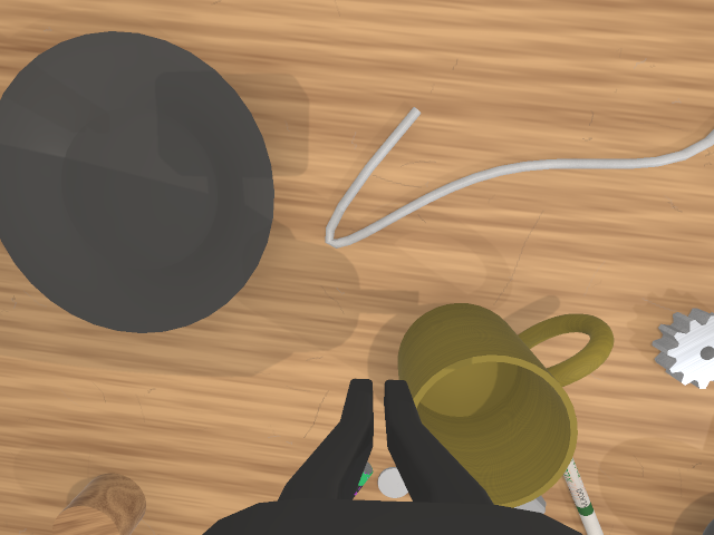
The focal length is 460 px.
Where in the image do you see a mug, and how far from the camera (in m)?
(499,398), 0.278 m

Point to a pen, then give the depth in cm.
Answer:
(581, 501), 28.3 cm

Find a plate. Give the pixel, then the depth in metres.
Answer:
(132, 182), 0.265 metres

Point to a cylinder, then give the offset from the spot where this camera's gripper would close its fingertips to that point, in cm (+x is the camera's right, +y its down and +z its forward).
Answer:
[103, 508], offset (-16.2, 10.4, 12.1)

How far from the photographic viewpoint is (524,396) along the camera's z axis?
0.838 feet

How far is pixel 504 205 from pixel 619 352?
11.4 cm

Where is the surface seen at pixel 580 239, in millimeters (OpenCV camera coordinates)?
(128, -16, 261)

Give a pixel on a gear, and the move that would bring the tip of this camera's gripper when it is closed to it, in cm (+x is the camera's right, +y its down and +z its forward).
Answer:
(688, 348), offset (17.8, 0.2, 9.7)

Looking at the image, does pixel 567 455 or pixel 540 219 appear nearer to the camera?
pixel 567 455

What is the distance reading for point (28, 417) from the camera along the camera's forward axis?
303 mm

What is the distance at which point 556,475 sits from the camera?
0.660 feet

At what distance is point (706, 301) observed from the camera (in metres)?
0.264

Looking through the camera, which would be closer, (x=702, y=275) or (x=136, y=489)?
(x=702, y=275)

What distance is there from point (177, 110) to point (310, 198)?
0.286 ft

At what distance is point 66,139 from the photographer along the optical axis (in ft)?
0.855

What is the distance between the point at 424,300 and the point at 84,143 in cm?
21.7

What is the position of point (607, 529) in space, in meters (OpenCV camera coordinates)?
(0.162, 0.170, 0.296)

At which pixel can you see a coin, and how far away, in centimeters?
[392,483], 29.5 centimeters

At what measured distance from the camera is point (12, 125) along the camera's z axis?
25.2cm

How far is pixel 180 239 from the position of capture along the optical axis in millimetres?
270

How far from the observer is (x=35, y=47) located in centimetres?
25.7

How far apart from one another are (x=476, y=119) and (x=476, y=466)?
0.184 metres

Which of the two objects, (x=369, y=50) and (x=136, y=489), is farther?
(x=136, y=489)
